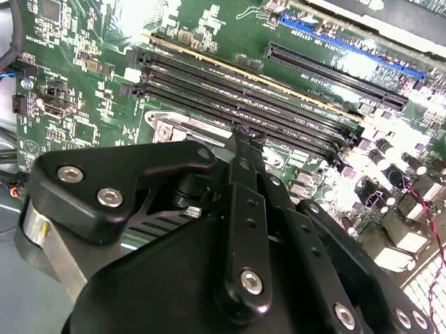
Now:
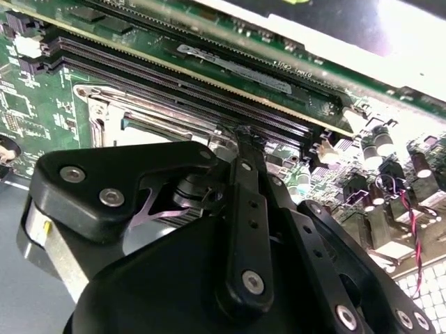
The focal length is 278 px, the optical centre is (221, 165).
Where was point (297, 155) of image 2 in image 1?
[322, 167]
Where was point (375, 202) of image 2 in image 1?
[388, 202]
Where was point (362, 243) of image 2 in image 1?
[384, 242]
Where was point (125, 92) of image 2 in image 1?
[189, 117]
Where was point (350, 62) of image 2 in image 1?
[401, 39]
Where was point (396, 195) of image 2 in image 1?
[405, 189]
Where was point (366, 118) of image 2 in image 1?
[374, 130]
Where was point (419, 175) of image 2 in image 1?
[418, 172]
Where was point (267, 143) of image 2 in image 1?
[300, 157]
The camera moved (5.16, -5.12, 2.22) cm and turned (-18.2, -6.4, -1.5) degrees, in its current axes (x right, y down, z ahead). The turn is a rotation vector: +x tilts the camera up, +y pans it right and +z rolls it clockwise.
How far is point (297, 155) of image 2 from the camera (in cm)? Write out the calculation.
Same point in image 1: (322, 167)
Lens distortion: small
With the camera's turn undone = (322, 167) rotated by (18.2, 6.4, 1.5) degrees = (366, 77)
Shift in y = 77 - 155 = -78 px
Pixels from centre = 77 - 165 = -88 px
Depth = (focal length × move down - pixels from centre × move ahead) / shift = (278 × (-5.12) - (-88) × 2.22) / (-78) = (-1423.36 - (-195.36)) / (-78) = -1228 / (-78) = 15.7 cm
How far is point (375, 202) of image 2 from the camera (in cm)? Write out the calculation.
Same point in image 1: (388, 202)
Lens distortion: small
With the camera's turn undone = (388, 202) rotated by (18.2, 6.4, 1.5) degrees = (435, 117)
Shift in y = 117 - 202 = -85 px
Pixels from centre = 117 - 165 = -48 px
Depth = (focal length × move down - pixels from centre × move ahead) / shift = (278 × (-5.12) - (-48) × 2.22) / (-85) = (-1423.36 - (-106.56)) / (-85) = -1316.8 / (-85) = 15.5 cm
